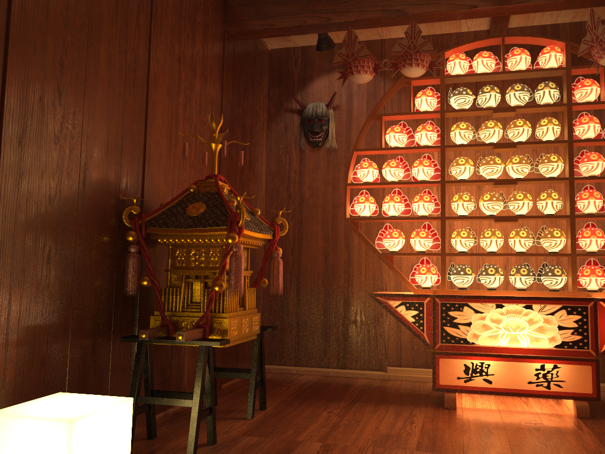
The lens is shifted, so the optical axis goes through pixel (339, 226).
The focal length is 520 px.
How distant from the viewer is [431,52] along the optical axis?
2.97m

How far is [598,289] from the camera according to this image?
351 cm

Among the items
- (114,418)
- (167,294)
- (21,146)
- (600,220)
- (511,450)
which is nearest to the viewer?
(114,418)

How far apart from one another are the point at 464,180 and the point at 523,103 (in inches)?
22.8

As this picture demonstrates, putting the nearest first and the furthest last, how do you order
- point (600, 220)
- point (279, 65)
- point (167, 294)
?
point (167, 294)
point (600, 220)
point (279, 65)

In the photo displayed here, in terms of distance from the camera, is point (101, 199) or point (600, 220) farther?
point (600, 220)

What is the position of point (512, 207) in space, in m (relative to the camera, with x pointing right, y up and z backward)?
(1.03, 0.12, -3.10)

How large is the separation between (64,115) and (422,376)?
269 cm

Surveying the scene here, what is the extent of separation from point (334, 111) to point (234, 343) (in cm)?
224

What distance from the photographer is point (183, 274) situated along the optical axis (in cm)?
237

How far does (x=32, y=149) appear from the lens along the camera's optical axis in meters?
1.87

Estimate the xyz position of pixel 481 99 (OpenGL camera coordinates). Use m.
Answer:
(0.87, 0.78, -3.19)

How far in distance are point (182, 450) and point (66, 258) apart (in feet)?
2.97

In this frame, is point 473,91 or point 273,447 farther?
point 473,91

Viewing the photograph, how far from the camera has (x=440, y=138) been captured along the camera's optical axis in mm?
3213

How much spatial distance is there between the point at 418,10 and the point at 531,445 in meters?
2.43

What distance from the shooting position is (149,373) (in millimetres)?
2250

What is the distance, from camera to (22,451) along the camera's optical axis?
1454mm

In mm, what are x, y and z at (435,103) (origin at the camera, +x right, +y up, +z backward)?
(602, 772, -3273)

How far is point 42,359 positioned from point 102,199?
69cm

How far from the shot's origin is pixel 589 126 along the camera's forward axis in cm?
301

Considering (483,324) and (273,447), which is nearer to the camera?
(273,447)

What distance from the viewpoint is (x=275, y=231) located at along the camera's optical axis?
269 cm
